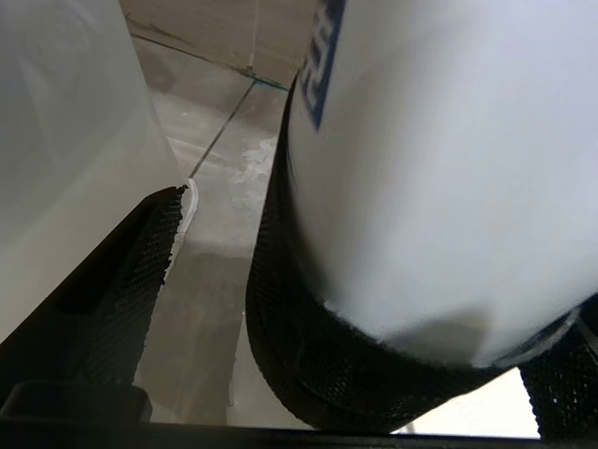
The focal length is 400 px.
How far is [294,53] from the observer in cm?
36.8

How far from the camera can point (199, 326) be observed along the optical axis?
235 millimetres

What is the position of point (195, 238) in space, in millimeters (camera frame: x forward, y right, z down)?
(278, -73, 10)

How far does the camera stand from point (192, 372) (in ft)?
0.713

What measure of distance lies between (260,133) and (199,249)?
0.140 meters

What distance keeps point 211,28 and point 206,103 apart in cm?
7.1

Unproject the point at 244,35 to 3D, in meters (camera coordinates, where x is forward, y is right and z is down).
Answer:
(0.363, -0.051, -0.173)

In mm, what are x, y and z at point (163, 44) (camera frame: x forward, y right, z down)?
(405, -140, -184)

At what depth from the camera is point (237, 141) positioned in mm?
347

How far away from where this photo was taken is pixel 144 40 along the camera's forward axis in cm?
40.6

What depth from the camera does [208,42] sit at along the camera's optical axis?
384mm

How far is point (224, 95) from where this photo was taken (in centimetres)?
37.9

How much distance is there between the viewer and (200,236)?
280mm

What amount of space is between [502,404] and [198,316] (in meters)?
0.183

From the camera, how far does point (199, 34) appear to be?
1.246ft
